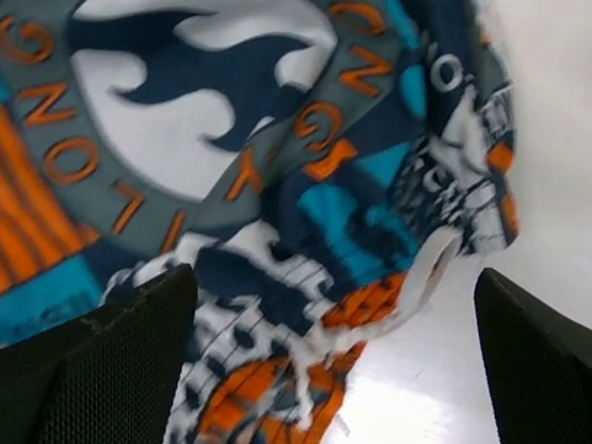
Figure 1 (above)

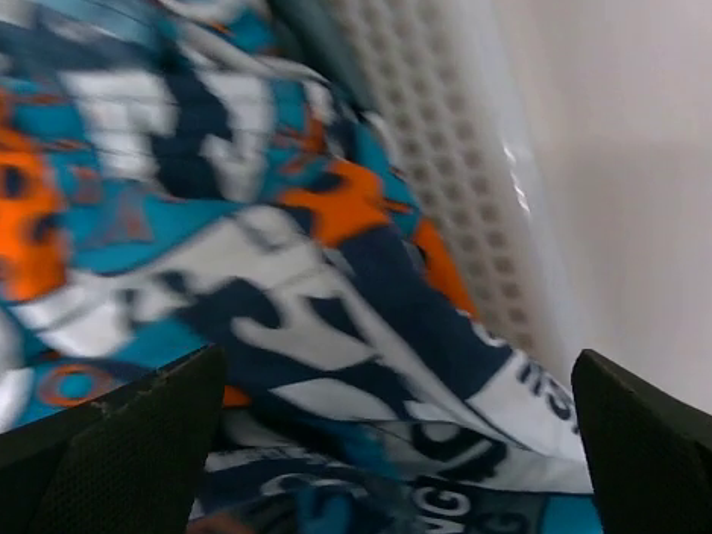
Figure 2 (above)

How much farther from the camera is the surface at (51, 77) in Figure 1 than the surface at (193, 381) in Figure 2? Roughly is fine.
4 inches
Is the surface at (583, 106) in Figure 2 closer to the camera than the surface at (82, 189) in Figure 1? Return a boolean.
true
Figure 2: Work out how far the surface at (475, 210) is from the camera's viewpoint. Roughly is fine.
9 inches
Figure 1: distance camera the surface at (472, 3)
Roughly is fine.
8 inches
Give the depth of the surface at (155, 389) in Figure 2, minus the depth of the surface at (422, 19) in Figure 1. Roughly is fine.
-4 inches
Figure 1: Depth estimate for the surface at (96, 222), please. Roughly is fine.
10 inches
